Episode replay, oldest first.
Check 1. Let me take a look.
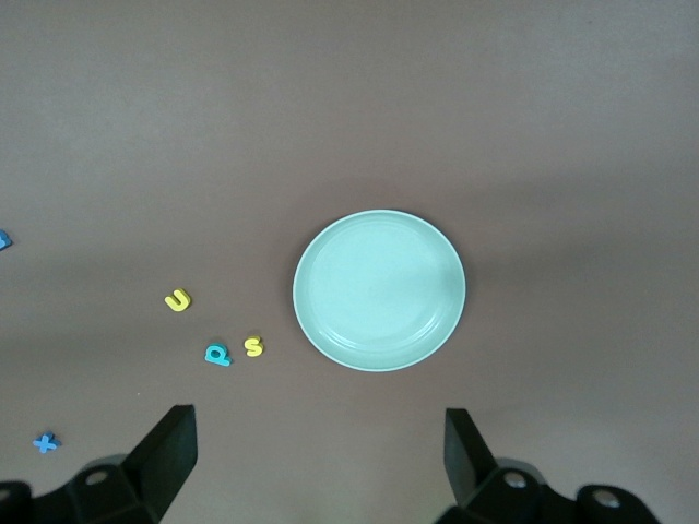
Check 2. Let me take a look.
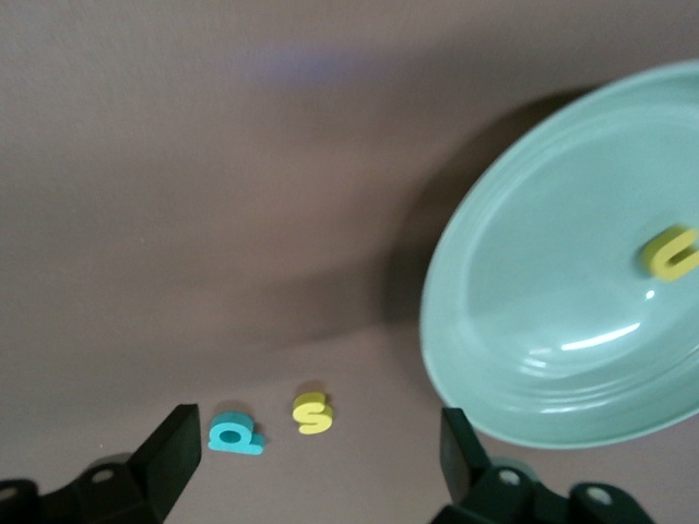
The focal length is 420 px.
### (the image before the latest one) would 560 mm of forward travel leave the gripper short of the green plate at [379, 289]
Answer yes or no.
No.

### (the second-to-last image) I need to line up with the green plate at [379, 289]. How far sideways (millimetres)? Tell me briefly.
Roughly 47 mm to the right.

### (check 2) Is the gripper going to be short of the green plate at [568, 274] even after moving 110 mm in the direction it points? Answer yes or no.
No.

